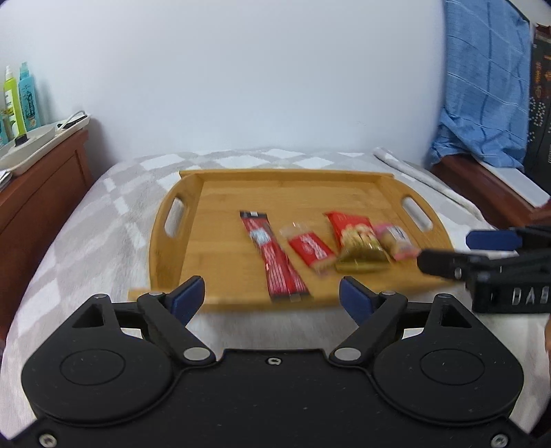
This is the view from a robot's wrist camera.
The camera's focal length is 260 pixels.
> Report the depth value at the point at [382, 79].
0.550 meters.
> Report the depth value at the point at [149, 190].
0.408 meters.
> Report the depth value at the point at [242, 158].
0.540 meters.
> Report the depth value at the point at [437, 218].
0.305 meters.
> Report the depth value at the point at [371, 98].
0.583 meters.
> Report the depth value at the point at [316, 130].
0.624 meters.
